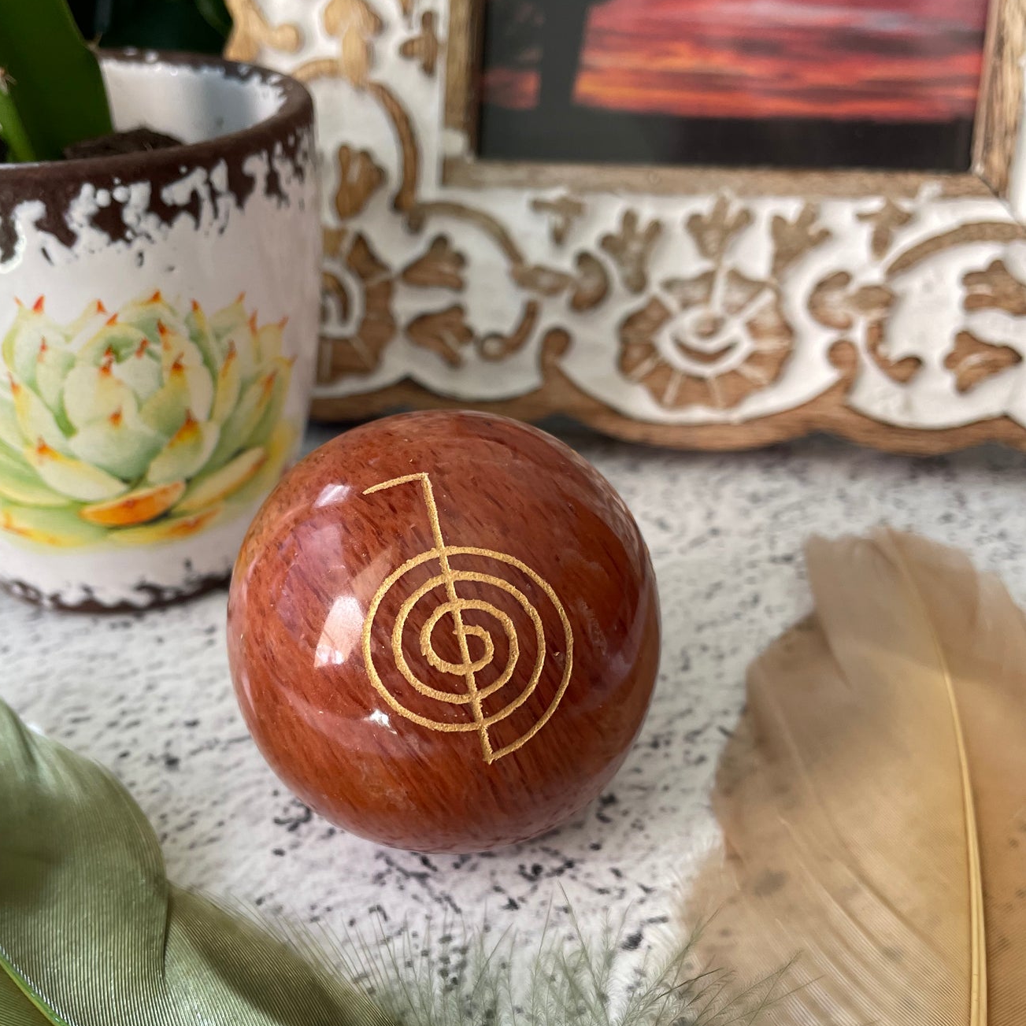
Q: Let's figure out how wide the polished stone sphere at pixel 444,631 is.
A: Probably around 2.2 inches.
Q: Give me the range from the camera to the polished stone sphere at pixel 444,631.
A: It's 8.8 inches away.
